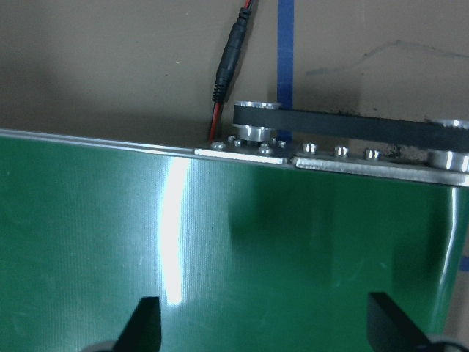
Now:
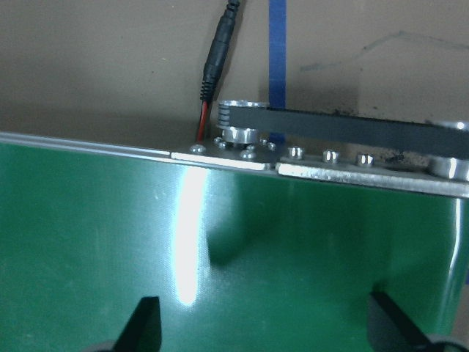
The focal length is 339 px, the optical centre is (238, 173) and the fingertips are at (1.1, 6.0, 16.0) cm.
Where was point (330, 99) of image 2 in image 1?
[333, 101]
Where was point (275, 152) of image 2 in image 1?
[286, 149]
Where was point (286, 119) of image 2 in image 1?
[299, 119]
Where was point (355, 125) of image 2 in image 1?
[362, 123]
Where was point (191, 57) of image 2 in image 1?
[203, 61]
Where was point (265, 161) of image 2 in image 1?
[282, 156]
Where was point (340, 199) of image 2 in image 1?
[350, 188]
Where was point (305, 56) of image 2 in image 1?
[311, 62]
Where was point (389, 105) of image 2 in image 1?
[387, 106]
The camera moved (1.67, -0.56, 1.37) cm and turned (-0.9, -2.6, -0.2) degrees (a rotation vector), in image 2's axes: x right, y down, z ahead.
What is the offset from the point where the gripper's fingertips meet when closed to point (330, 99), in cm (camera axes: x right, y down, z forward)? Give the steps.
Same point in image 1: (333, 101)
Lens distortion: small
Corrected for the turn = (333, 101) rotated by (0.9, 2.6, 0.2) degrees = (350, 95)
Disparity in x = 350 - 330 = 20 px
Pixels from centre = 350 - 238 = 112 px
Depth = (focal length · move right - pixels from centre · move ahead) / disparity = (339 · 1.67 - 112 · 1.37) / 20 = (566.13 - 153.44) / 20 = 412.69 / 20 = 20.6 cm
Right of the camera = (x - centre x) · depth / focal length = (330 - 238) · 20.6 / 339 = 5.6 cm
Down from the camera = (y - centre y) · depth / focal length = (99 - 173) · 20.6 / 339 = -4.5 cm
Offset = (right, down, depth) - fingertips = (5.6, -4.5, 20.6) - (1.1, 6.0, 16.0) = (4.5, -10.5, 4.6) cm
Would closing now pinch that exact spot? no
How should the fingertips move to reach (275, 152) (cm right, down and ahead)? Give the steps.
Same point in image 1: (286, 149)
Lens distortion: small
Corrected for the turn = (286, 149) rotated by (0.9, 2.6, 0.2) degrees = (302, 144)
Disparity in x = 302 - 275 = 27 px
Pixels from centre = 302 - 238 = 64 px
Depth = (focal length · move right - pixels from centre · move ahead) / disparity = (339 · 1.67 - 64 · 1.37) / 27 = (566.13 - 87.68) / 27 = 478.45 / 27 = 17.7 cm
Right of the camera = (x - centre x) · depth / focal length = (275 - 238) · 17.7 / 339 = 1.9 cm
Down from the camera = (y - centre y) · depth / focal length = (152 - 173) · 17.7 / 339 = -1.1 cm
Offset = (right, down, depth) - fingertips = (1.9, -1.1, 17.7) - (1.1, 6.0, 16.0) = (0.8, -7.1, 1.7) cm
Would closing now pinch that exact spot? no
